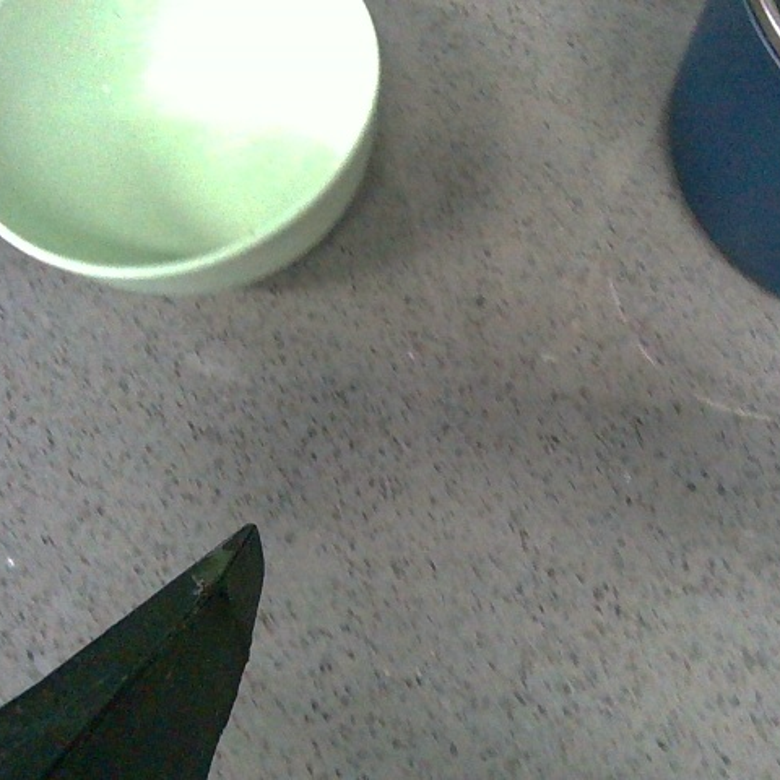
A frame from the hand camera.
- Robot self-check: advance 30 cm in gripper direction; still short of the green bowl located at [163, 137]? Write 1 for yes and 0 for no.
- 0
- Is the green bowl located at [163, 137] higher or lower than the gripper's aim point in the wrist camera, and by what distance?
- Up by 3.2 cm.
